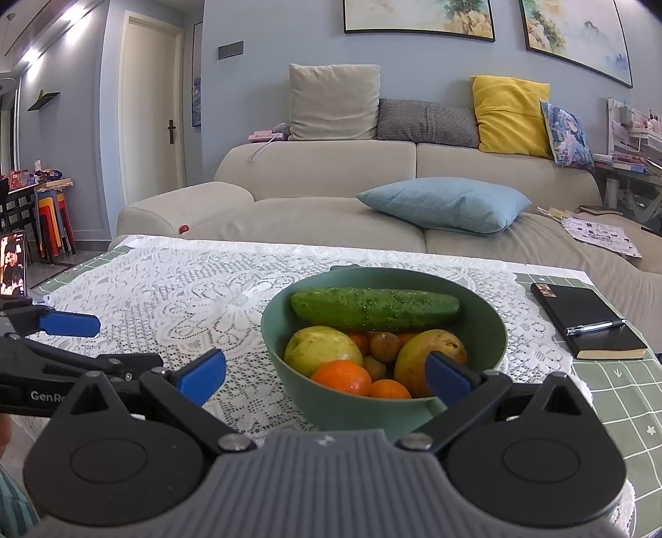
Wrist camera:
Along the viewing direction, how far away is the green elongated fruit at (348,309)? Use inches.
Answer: Maybe 10.5 inches.
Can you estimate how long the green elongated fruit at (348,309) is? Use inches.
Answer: That's around 6.1 inches.
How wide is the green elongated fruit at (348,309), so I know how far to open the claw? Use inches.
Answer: Close to 1.4 inches.
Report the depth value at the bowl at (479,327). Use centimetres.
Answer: Its depth is about 25.4 centimetres.
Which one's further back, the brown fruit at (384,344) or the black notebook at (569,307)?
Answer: the black notebook
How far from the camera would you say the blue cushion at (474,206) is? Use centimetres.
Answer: The camera is 70.3 centimetres from the blue cushion at (474,206).
